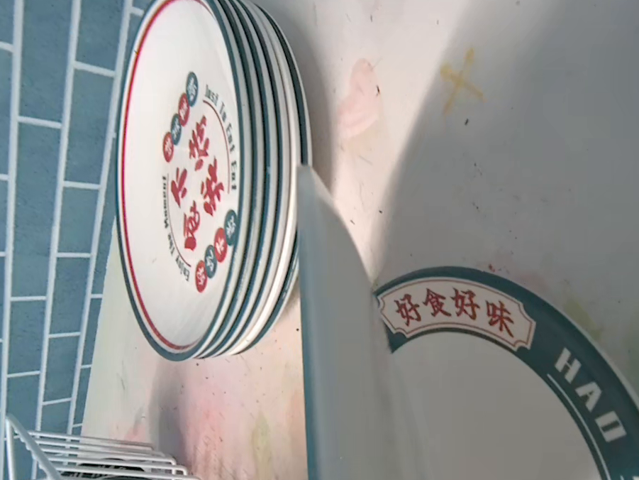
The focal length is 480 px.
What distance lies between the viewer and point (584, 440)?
0.137 meters

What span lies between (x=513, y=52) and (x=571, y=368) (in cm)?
11.3

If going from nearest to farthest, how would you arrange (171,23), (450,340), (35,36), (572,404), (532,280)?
(572,404) → (532,280) → (450,340) → (171,23) → (35,36)

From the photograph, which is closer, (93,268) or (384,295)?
(384,295)

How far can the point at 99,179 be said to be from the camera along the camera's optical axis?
24.92 inches

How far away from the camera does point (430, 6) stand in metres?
0.218

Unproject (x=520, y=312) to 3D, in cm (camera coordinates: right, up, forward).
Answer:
(7.1, -2.4, 15.5)

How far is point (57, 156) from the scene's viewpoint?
60.1 centimetres

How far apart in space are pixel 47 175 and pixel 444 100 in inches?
20.65

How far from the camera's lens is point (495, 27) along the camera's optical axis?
189 mm

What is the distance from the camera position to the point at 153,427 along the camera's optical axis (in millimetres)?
517

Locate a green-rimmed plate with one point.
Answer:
(359, 456)

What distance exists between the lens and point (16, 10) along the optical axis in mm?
523

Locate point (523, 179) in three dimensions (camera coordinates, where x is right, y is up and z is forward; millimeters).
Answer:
(77, 21, 173)

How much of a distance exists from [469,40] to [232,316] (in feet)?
0.546

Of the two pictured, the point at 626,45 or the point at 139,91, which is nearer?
the point at 626,45

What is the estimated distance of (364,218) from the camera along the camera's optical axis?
248mm

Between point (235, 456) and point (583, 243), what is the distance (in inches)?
11.94
